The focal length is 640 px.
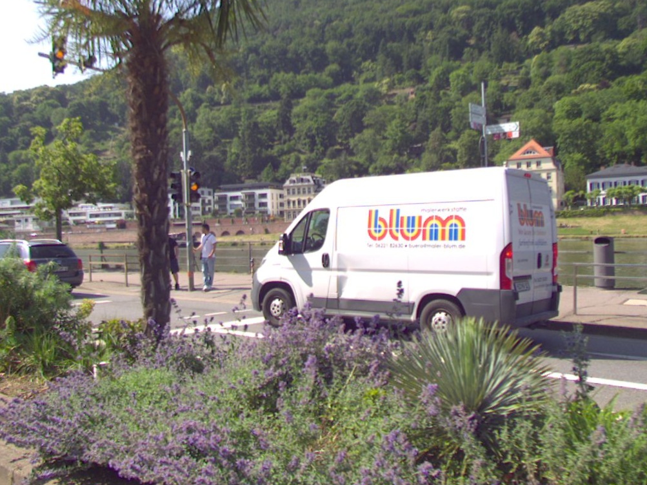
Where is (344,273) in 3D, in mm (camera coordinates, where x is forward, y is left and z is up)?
(9937, -313, -469)

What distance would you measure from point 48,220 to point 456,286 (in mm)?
19790

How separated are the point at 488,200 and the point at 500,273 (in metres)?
0.95

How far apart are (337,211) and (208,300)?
6.73m

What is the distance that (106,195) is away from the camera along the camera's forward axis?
25380mm

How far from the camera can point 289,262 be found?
1055 cm

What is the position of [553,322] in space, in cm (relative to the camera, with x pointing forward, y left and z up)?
(910, -316, -107)

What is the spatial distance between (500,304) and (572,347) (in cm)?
143

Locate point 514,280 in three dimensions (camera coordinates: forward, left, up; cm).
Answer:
(850, -247, -47)

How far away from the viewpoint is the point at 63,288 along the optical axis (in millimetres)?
6045

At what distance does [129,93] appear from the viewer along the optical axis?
192 inches

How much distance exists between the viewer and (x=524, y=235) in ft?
29.0

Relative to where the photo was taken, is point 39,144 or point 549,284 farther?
point 39,144

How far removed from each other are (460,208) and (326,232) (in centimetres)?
222

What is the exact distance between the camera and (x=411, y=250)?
9.21 metres

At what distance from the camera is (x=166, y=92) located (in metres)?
4.88

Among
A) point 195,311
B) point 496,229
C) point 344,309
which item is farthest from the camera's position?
point 195,311

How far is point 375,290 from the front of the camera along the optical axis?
31.4ft

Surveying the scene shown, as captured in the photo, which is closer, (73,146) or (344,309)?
(344,309)

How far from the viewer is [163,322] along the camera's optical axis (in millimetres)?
11546

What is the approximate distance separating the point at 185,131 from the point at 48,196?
981cm

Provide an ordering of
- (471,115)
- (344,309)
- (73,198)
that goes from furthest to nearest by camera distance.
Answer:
(73,198)
(471,115)
(344,309)

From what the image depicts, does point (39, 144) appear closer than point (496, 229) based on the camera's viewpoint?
No
